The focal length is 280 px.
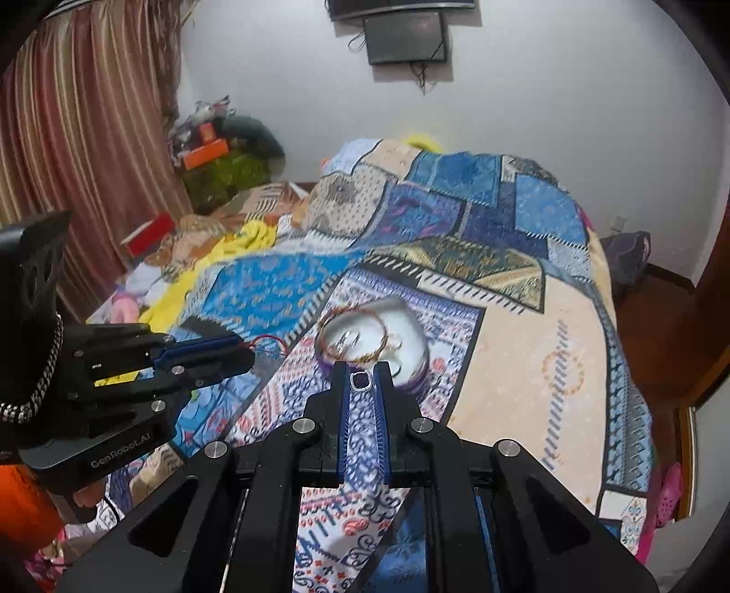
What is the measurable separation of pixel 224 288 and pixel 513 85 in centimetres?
146.1

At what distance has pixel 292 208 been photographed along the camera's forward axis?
1066mm

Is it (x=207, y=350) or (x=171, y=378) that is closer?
(x=171, y=378)

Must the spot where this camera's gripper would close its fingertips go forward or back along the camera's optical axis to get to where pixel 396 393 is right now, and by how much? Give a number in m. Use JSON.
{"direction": "back", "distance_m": 0.033}

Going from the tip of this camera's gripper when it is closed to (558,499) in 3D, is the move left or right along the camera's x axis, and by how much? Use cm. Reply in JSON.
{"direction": "right", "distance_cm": 4.8}

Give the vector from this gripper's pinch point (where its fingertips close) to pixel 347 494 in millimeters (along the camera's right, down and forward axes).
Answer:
(-7, 100, 37)

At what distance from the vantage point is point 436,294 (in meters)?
0.32

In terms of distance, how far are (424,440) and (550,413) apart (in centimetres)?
21.4

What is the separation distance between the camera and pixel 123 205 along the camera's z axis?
1.33m

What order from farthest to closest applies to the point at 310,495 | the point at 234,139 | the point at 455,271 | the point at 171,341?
the point at 234,139
the point at 455,271
the point at 310,495
the point at 171,341

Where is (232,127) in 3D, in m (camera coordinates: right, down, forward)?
(-0.737, -1.047, 1.341)

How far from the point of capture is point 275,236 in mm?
766

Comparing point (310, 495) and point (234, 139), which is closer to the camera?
point (310, 495)

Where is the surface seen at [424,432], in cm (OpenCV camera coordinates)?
(2.0, 3.8, 7.4)

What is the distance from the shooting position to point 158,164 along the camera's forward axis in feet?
4.56

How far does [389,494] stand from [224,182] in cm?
172.9

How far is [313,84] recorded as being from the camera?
1.27 m

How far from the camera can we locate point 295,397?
242 mm

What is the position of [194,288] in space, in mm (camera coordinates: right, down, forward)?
(-300, -24, 466)

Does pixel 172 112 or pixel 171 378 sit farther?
pixel 172 112

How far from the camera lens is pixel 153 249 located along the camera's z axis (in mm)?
979

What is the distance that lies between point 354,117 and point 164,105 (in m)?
1.48

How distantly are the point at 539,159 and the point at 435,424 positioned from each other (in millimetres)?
1556

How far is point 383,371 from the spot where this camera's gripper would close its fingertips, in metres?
0.02

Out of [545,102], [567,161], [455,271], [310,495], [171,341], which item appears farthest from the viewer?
[567,161]

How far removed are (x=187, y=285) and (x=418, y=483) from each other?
0.61 metres

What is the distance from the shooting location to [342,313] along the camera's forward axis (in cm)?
26.5
